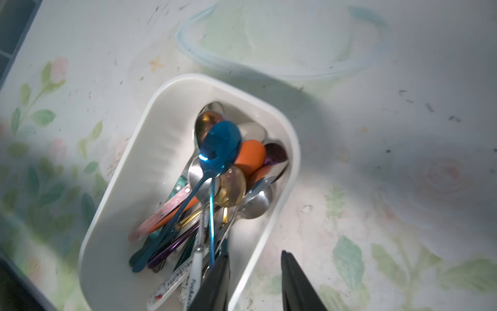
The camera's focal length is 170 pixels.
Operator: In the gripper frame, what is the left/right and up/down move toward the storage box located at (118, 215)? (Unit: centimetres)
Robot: left by 15 centimetres, down by 5 centimetres
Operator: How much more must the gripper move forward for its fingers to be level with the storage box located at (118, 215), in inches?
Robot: 3 inches
